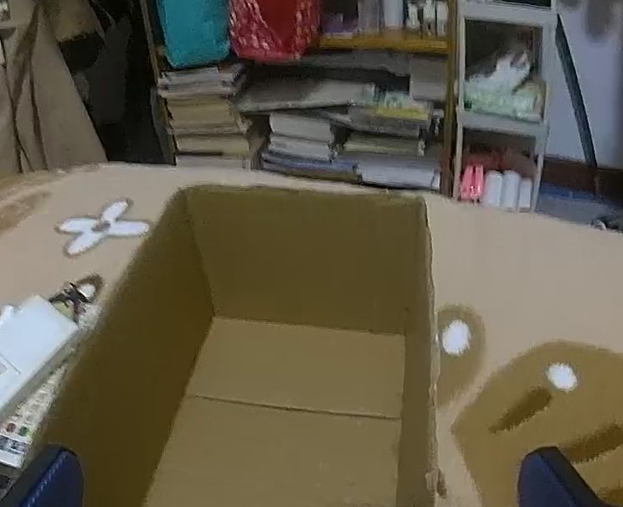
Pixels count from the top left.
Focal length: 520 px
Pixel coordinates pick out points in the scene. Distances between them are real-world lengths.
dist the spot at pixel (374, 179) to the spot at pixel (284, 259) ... 92cm
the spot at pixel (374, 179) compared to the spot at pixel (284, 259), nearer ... The spot at pixel (284, 259)
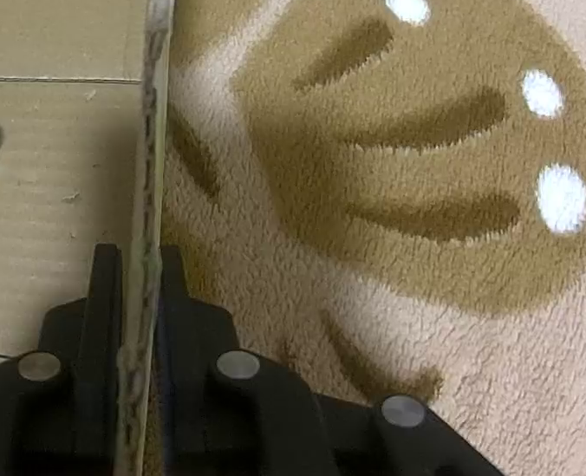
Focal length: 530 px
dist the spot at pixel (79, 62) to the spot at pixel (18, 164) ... 4cm
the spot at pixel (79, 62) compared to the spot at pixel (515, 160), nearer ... The spot at pixel (79, 62)
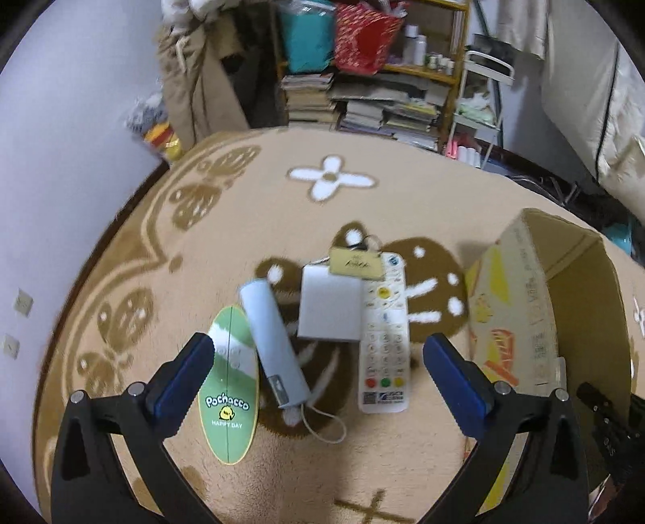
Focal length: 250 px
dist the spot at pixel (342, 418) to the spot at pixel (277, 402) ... 6cm
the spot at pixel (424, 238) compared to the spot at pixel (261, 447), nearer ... The spot at pixel (261, 447)
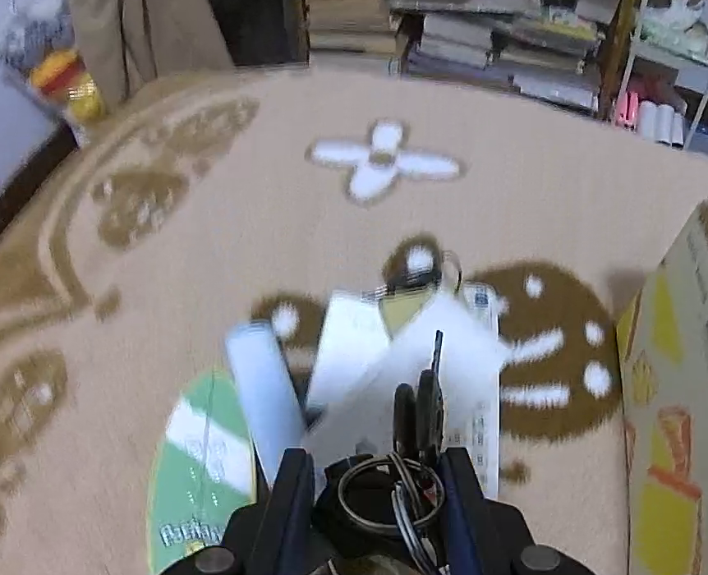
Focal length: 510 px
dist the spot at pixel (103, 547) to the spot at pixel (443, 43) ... 108cm
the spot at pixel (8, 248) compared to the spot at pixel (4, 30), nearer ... The spot at pixel (8, 248)
